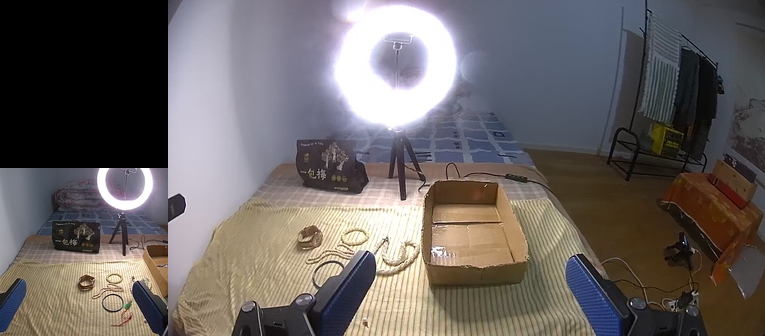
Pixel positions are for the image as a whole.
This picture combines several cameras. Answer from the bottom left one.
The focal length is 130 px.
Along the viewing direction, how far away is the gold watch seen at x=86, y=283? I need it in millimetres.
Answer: 455 mm
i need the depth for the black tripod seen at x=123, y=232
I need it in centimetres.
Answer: 59.1 cm
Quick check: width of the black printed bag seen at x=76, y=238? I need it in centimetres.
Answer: 14.6 cm
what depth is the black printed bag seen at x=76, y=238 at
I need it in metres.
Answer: 0.613 m
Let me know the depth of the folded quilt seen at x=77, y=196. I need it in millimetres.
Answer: 1245 mm
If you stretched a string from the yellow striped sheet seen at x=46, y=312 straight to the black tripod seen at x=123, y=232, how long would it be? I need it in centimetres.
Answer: 48.2 cm
